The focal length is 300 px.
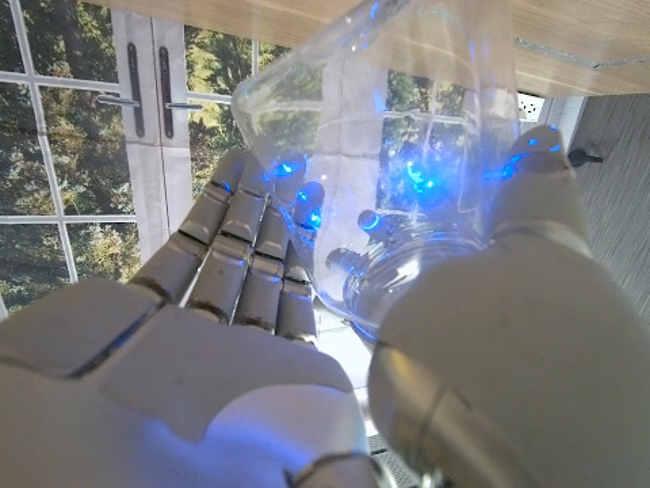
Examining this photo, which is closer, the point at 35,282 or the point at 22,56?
the point at 22,56

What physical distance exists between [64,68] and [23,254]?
0.289 m

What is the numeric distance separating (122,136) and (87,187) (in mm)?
101

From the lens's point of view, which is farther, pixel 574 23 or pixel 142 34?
pixel 142 34

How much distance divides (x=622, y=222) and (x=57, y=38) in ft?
6.613

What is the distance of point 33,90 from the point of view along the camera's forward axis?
0.419m

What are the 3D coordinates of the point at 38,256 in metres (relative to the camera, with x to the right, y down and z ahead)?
(-0.496, 0.020, 0.483)

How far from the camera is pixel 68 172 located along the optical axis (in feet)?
1.522

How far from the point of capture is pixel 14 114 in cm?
41.8

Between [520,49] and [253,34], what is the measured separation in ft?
1.234

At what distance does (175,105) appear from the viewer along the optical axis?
1.611 feet

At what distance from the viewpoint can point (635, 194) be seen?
1.433 m

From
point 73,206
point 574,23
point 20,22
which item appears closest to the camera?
point 574,23

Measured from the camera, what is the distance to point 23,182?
0.445 meters

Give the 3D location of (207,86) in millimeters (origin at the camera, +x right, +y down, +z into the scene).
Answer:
(-199, -244, 503)

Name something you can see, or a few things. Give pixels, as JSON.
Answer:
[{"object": "clear jar", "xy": [405, 149]}]

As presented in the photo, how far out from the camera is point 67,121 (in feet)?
1.456

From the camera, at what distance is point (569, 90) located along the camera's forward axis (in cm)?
61.1
